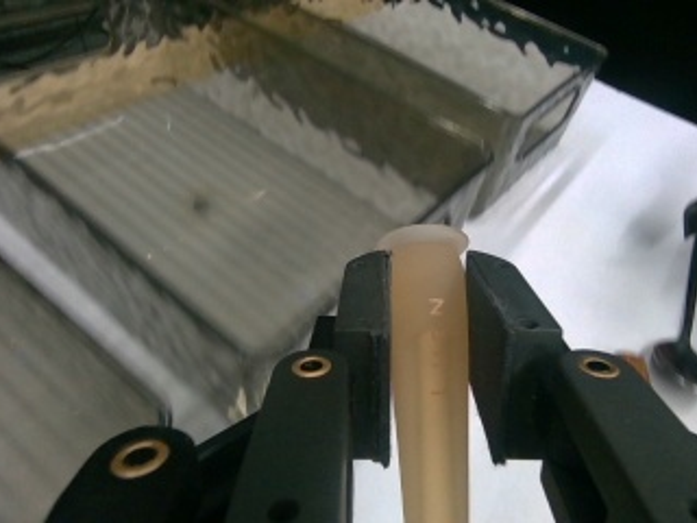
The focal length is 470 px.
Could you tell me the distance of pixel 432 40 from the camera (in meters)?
0.410

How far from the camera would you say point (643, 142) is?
39.2cm

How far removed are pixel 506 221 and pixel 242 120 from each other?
0.194 m

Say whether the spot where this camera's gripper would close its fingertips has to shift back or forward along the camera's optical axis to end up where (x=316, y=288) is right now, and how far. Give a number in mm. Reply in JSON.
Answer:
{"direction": "forward", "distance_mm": 139}

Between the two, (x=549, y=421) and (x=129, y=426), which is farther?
(x=129, y=426)

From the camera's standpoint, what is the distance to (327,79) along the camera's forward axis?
264 mm

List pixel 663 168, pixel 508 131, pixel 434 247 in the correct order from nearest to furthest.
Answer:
pixel 434 247
pixel 508 131
pixel 663 168

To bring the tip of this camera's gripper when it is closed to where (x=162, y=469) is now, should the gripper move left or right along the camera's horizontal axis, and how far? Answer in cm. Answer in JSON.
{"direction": "left", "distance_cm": 3.9}

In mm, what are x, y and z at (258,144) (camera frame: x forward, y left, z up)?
(322, 60, 78)

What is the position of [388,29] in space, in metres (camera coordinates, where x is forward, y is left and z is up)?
(0.435, -0.038, 0.215)

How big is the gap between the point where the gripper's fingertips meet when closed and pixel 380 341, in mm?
39

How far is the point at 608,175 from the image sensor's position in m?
0.354

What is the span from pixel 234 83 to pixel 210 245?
0.123 meters

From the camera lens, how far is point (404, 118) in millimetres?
245

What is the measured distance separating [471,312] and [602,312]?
0.215 metres

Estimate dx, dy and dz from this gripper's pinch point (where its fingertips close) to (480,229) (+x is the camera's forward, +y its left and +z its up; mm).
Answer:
(185, -67, 28)

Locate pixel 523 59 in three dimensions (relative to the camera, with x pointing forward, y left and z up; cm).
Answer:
(36.7, -14.0, 16.1)

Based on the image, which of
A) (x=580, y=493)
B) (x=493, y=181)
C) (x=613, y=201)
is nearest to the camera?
(x=580, y=493)

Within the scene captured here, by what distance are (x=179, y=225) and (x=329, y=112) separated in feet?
0.351

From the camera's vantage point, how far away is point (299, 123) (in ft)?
0.986

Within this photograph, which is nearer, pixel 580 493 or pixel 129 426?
pixel 580 493

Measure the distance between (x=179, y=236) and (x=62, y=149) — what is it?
10.4 centimetres

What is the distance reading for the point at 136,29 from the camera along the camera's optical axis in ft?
1.067

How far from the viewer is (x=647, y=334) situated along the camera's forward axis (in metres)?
0.259

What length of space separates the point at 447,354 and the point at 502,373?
0.058 feet

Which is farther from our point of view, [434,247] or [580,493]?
[434,247]

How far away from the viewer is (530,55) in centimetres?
36.3
